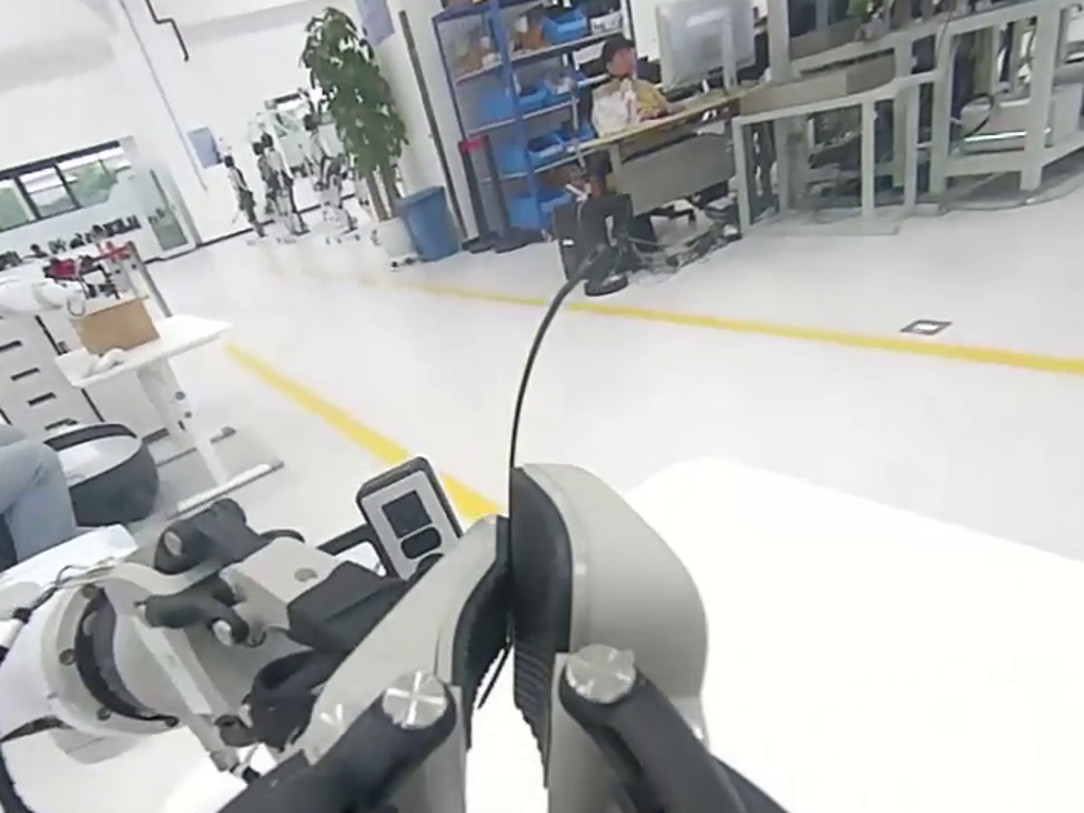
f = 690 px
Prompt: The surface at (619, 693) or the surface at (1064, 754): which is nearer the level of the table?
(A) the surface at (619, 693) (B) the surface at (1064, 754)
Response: (B)

